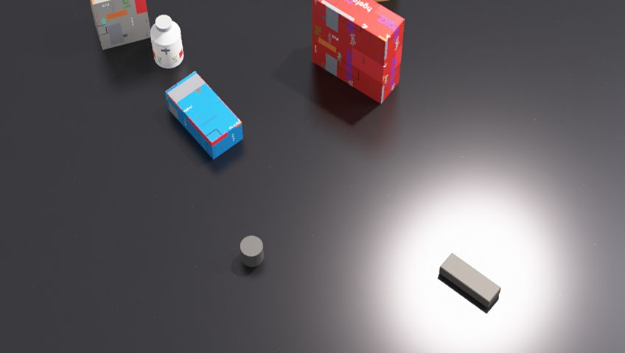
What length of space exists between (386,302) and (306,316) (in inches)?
5.59

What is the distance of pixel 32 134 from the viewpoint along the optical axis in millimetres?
2940

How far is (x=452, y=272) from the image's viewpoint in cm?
278.0

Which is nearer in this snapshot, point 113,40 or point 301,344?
point 301,344

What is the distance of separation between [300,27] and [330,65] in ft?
0.392

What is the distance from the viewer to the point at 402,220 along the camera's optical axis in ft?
9.376

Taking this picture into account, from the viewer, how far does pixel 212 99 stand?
290.0 cm

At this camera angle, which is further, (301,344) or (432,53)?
(432,53)

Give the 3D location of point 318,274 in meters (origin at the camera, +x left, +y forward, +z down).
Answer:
(-0.010, 2.808, 0.174)

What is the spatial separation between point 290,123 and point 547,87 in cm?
49.1

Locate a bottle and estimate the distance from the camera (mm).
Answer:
(166, 43), 2931 mm

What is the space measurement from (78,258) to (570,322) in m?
0.874

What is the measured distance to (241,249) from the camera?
2.781 metres

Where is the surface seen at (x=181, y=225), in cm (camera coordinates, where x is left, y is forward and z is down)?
(23.5, 285.3, 8.8)

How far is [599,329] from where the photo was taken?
2.760 meters

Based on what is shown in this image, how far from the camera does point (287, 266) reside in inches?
110.85

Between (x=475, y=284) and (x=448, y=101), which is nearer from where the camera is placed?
(x=475, y=284)

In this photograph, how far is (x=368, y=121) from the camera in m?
2.952
